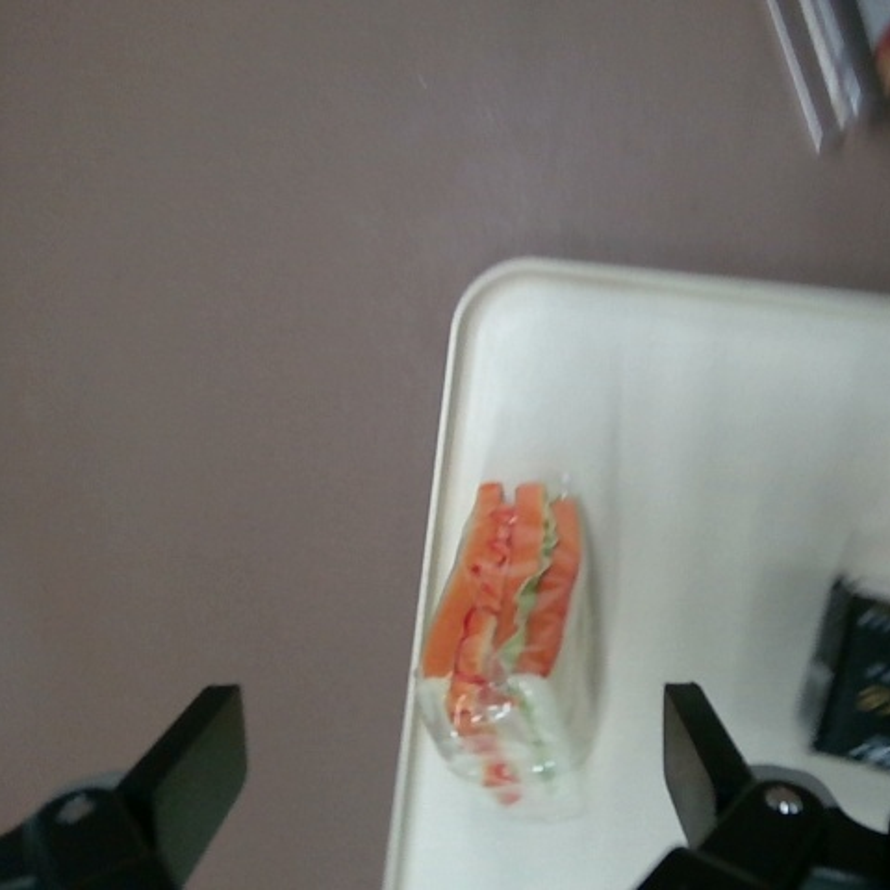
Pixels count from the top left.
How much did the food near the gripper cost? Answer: Can't tell from the photo.
Estimate the left/right move needed to align the gripper with the tray seen at [699, 408]. Give it in centimeters. Answer: Right by 9.2 cm.
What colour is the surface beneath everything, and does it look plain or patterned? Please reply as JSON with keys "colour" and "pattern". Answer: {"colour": "greyish brown", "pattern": "plain"}
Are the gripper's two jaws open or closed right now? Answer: The two jaws are spread open.
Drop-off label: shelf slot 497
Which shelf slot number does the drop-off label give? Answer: The label gives shelf slot 497.
you're the gripper. is the sandwich seen at [508, 638] less than 10 cm from your fingertips? Answer: No.
Teleop check: in the wrist view, should I jog up or down to line up with the tray seen at [699, 408], and how far in centimeters? Answer: Up by 5.0 cm.
Estimate depth: the tray seen at [699, 408]. Give it in centimeters. Answer: 30.4 cm.
